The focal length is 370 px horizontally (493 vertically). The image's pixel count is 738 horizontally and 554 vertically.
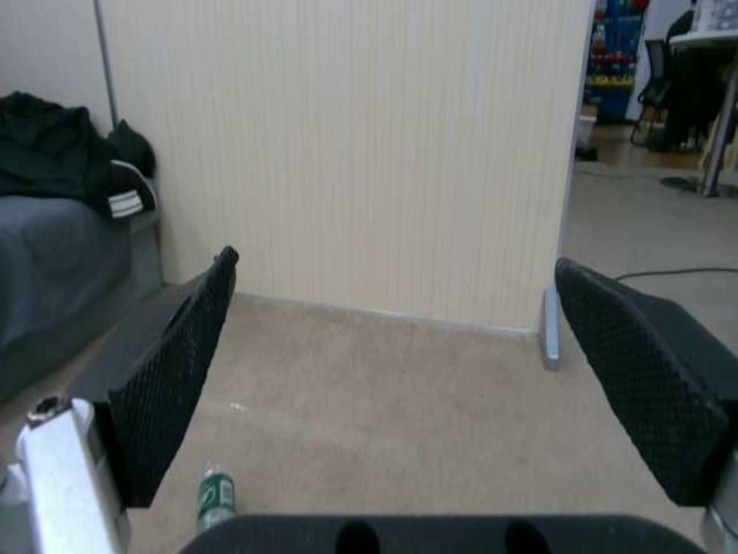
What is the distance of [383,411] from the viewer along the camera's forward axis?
0.81 m

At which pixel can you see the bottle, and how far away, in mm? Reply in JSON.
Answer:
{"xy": [216, 498], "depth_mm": 569}

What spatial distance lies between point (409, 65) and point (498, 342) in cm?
59.2

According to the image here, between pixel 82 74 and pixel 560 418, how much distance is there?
4.881ft

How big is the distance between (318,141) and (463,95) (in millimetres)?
395

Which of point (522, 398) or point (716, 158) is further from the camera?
point (716, 158)

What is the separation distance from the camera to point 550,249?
0.99m

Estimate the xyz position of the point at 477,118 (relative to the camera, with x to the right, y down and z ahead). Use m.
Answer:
(0.271, -0.302, 0.947)

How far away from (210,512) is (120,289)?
29.96 inches

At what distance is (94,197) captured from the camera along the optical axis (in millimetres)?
970

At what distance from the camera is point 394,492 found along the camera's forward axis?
651mm

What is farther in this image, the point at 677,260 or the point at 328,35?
the point at 677,260

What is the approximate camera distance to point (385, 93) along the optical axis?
979mm

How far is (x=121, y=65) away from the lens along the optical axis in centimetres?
110.9

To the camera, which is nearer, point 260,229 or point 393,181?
point 393,181

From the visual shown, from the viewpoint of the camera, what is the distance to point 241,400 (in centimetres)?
83.5

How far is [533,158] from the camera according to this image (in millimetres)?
941

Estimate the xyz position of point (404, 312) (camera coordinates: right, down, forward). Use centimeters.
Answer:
(10.5, 7.3, 112.0)
